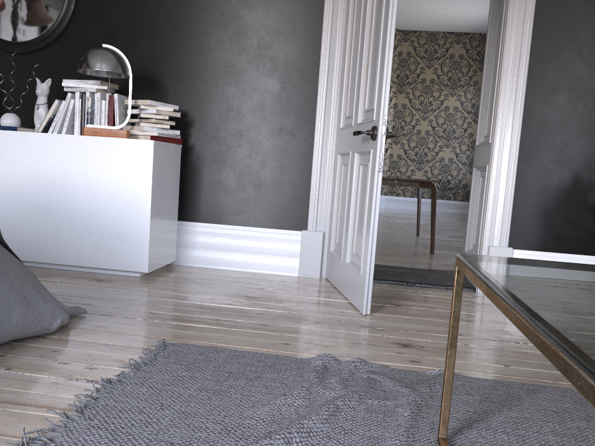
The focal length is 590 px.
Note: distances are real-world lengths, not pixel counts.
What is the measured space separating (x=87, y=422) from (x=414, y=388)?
1.11 m

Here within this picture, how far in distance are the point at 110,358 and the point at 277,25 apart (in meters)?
2.78

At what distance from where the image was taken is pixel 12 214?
12.5 feet

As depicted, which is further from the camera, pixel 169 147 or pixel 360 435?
pixel 169 147

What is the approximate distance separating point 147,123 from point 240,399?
2507mm

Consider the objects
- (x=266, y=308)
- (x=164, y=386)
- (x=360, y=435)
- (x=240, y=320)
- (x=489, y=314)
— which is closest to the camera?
(x=360, y=435)

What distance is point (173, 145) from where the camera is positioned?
4.05 m

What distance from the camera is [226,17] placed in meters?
4.20

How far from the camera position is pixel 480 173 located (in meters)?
4.62

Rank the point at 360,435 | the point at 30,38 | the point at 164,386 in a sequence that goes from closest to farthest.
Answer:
the point at 360,435 < the point at 164,386 < the point at 30,38

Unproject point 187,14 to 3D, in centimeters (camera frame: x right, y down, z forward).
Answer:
(-79, -150, 423)

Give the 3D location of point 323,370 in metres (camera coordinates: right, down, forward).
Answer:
(0.10, 0.56, 2.23)

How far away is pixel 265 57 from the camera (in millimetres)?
4192

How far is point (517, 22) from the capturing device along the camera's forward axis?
157 inches

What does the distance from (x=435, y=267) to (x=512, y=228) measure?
3.89ft

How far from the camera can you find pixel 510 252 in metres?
4.05

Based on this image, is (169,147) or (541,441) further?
(169,147)

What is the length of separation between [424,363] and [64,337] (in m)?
1.51

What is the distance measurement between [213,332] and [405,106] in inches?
434

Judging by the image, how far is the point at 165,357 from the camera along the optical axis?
2.27 m

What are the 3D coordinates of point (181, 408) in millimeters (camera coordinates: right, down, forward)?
(-361, 575, 1812)

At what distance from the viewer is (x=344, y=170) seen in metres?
3.98

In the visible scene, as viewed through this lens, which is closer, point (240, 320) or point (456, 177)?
point (240, 320)
